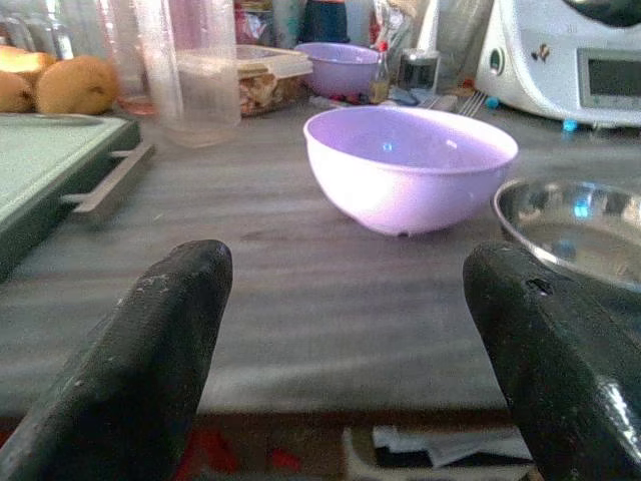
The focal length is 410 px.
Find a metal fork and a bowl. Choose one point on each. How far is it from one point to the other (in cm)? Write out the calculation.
Metal fork: at (473, 104), depth ≈ 59.4 cm
Bowl: at (408, 170), depth ≈ 20.2 cm
Offset in the image plane ≈ 24.5 cm
Depth offset = 59.4 − 20.2 = 39.2 cm
Distance = √(offset in the image plane² + depth offset²) = √(24.5² + 39.2²) = 46.2 cm
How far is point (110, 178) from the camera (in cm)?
28.7
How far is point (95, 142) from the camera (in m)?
0.334
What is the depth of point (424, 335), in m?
0.188
